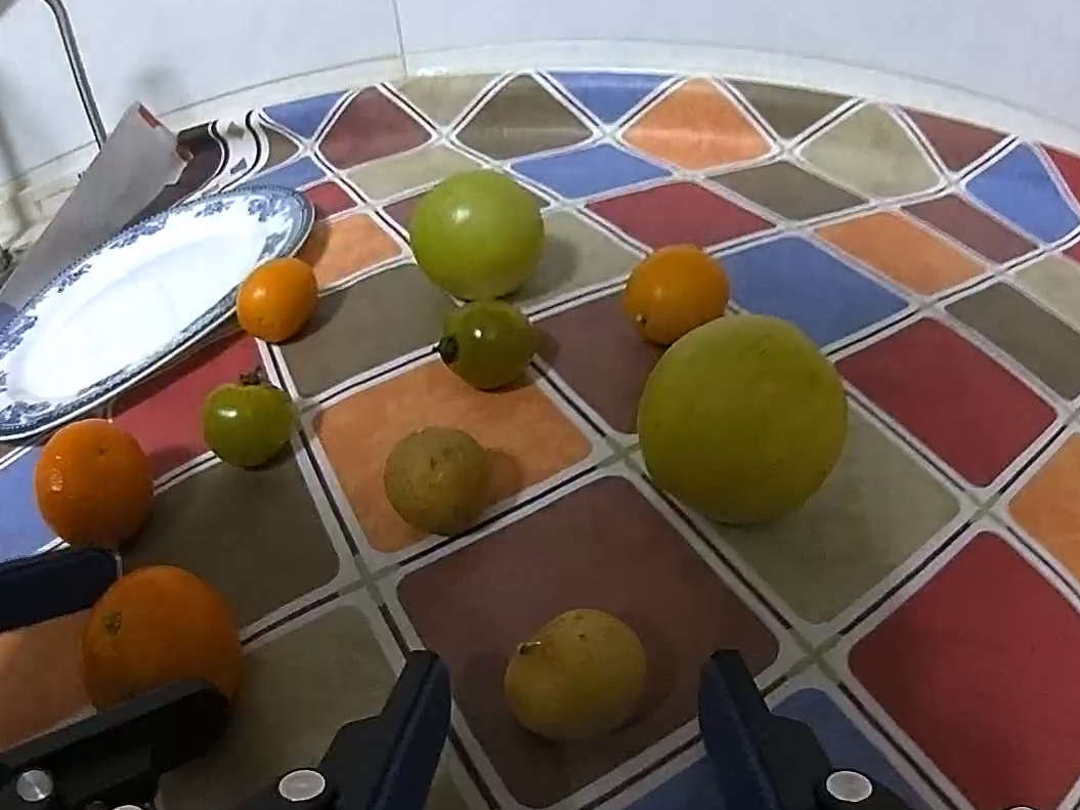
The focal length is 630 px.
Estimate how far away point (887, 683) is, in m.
0.129
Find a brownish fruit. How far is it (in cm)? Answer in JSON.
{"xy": [436, 478], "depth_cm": 14.9}
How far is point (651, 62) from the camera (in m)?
0.333
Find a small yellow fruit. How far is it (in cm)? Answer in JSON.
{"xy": [576, 672], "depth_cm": 11.5}
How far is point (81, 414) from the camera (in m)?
0.191
